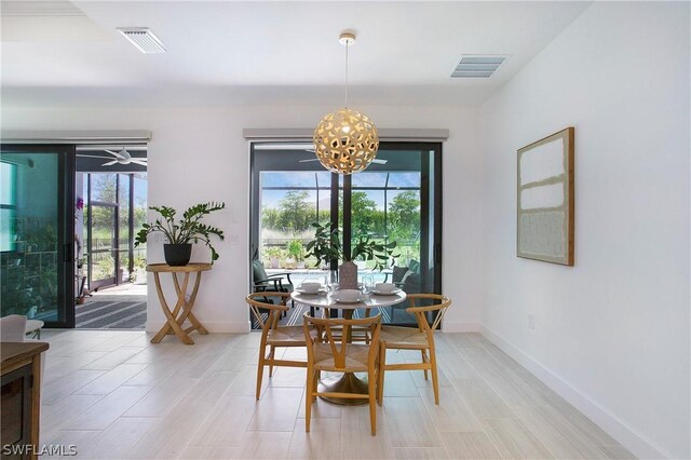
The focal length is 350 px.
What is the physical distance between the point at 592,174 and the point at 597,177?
6 cm

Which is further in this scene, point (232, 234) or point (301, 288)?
point (232, 234)

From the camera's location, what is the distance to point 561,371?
103 inches

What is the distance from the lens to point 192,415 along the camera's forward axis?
7.62ft

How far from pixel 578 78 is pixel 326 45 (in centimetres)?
187

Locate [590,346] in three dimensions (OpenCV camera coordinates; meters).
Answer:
(1.63, 0.78, 2.31)

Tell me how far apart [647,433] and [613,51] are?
2191 mm

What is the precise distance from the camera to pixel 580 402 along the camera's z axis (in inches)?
93.3

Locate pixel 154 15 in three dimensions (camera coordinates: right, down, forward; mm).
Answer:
(-1333, -1500, 2414)

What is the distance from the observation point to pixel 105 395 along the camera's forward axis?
8.55 ft

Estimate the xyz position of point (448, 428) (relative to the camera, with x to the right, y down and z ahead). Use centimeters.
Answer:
(65, 124, 217)

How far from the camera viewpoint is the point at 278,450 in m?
1.95

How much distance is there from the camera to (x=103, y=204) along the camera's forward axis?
24.5ft

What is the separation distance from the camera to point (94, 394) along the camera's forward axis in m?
2.63

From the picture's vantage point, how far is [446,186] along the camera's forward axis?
424cm

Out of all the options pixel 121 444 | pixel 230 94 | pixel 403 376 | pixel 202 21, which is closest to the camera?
pixel 121 444

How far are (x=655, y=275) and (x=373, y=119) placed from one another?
3141 mm

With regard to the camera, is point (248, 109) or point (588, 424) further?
point (248, 109)

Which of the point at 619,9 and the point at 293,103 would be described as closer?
the point at 619,9

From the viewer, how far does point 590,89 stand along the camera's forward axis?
2309 millimetres

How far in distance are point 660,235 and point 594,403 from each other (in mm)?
1194

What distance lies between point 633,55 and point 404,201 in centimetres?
266

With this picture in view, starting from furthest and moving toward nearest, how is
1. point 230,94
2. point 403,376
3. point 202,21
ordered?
point 230,94 → point 403,376 → point 202,21
